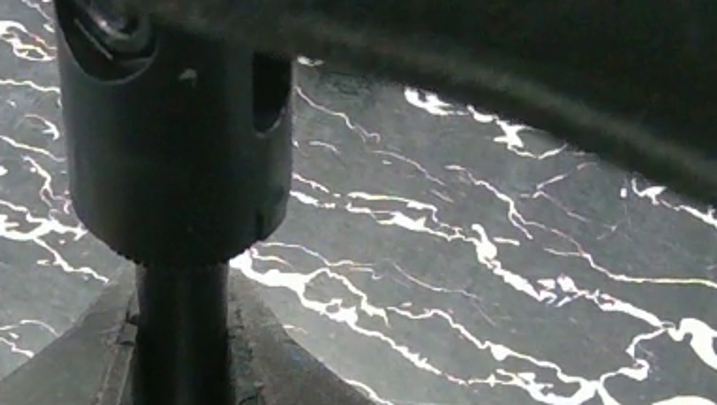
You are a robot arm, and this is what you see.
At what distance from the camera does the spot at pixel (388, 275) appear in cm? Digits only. 40.2
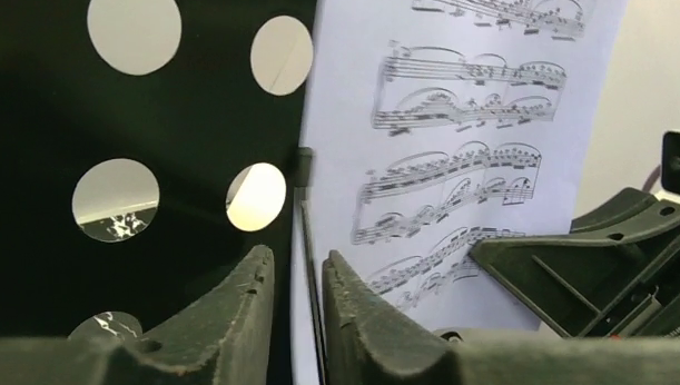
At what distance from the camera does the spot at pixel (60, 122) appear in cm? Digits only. 10.5
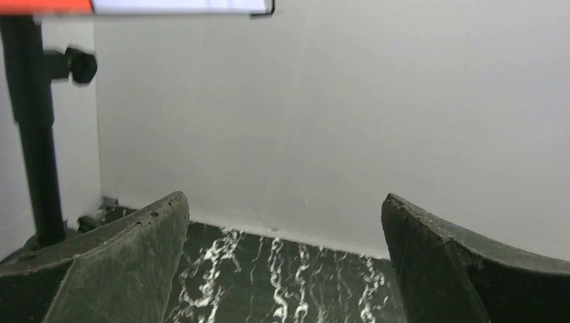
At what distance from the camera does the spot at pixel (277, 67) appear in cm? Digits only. 62.1
